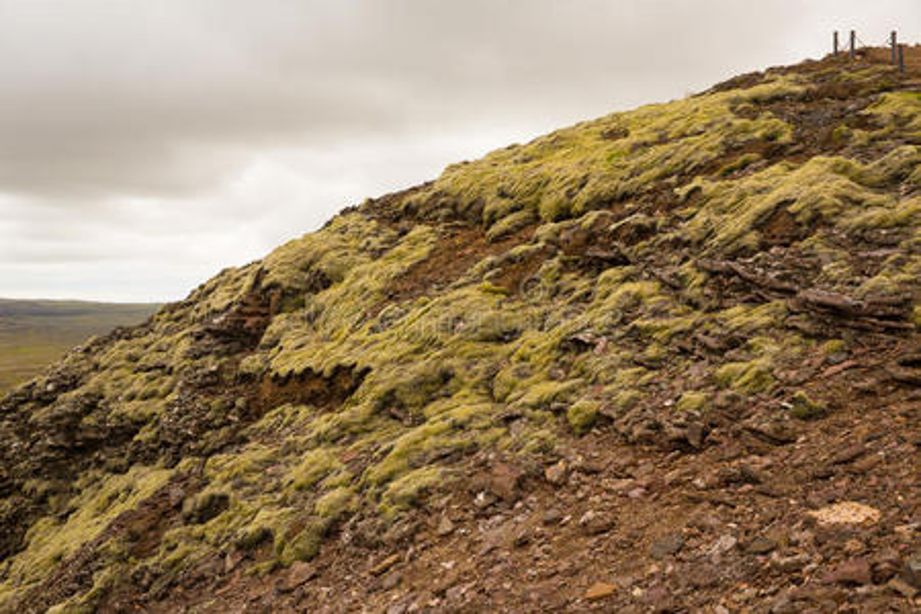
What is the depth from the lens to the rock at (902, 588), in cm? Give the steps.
Edge pixels: (890, 580), (920, 597)
True size across the line of sight: about 39.5 cm
Apparent size = sqrt((920 - 890)^2 + (597 - 580)^2) = 34 px
Focal length: about 540 px
Distance = focal length * true size / apparent size = 540 * 39.5 / 34 = 627.4 cm
